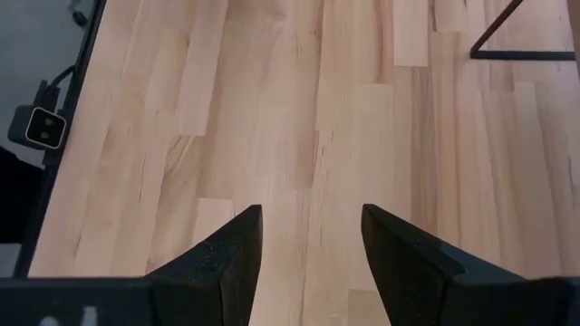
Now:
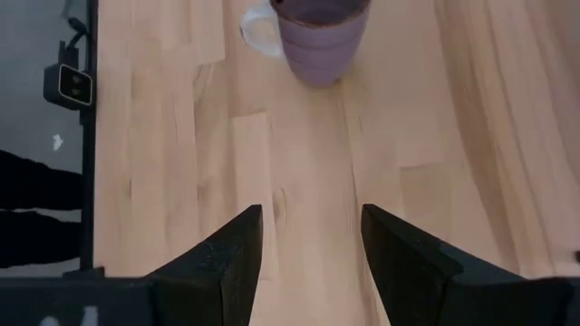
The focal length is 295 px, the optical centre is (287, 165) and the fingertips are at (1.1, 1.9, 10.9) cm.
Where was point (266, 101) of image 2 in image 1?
[234, 190]
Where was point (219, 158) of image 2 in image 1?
[175, 241]
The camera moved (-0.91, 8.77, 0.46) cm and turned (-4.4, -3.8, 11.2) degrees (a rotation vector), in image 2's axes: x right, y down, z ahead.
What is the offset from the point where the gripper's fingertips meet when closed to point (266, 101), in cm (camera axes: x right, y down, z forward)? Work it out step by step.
Same point in image 1: (234, 190)
Lens distortion: small
Corrected for the turn = (234, 190) rotated by (4.4, 3.8, -11.2) degrees = (258, 175)
Parallax in y = 175 − 101 = 74 px
Pixels from centre = 175 − 165 = 10 px
Depth = (focal length × move down − pixels from centre × move ahead) / parallax = (295 × 8.77 − 10 × 0.46) / 74 = (2587.15 − 4.6) / 74 = 2582.55 / 74 = 34.9 cm
Right of the camera = (x − centre x) × depth / focal length = (266 − 287) × 34.9 / 295 = -2.5 cm
Down from the camera = (y − centre y) × depth / focal length = (101 − 165) × 34.9 / 295 = -7.6 cm
From the fingertips = (right, down, depth) − fingertips = (-2.5, -7.6, 34.9) − (1.1, 1.9, 10.9) = (-3.6, -9.5, 24.0) cm
If I closed now, would that point be between the fingertips? no
